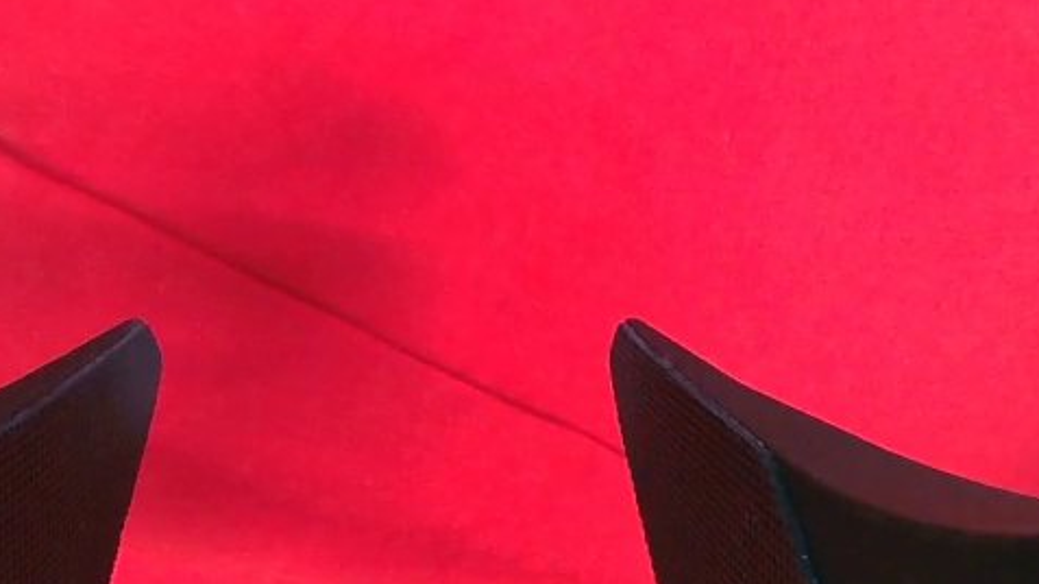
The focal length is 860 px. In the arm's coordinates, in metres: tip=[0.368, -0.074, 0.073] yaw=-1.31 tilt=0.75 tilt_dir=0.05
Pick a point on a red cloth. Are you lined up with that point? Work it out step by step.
Red cloth: pixel (382, 49)
Going straight down, the gripper lands at: (346, 283)
Error right in the image ≈ 0.009 m
Error up in the image ≈ 0.053 m
Image right, in the arm's axes = (cos(yaw), sin(yaw)) = (cos(-1.31), sin(-1.31)) = (0.258, -0.966)
Image up, in the arm's axes = (-sin(yaw), cos(yaw)) = (0.966, 0.258)
Move = error right × image right + error up × image up = 0.009 × (0.258, -0.966) + 0.053 × (0.966, 0.258) = (0.054, 0.005) m
New position = tip + move = (0.368, -0.074) + (0.054, 0.005) = (0.422, -0.069) m
Length of the move = √(0.054² + 0.005²) = 0.054 m
Lined up (within 0.02 m)? 0.054 ≥ 0.02, so no
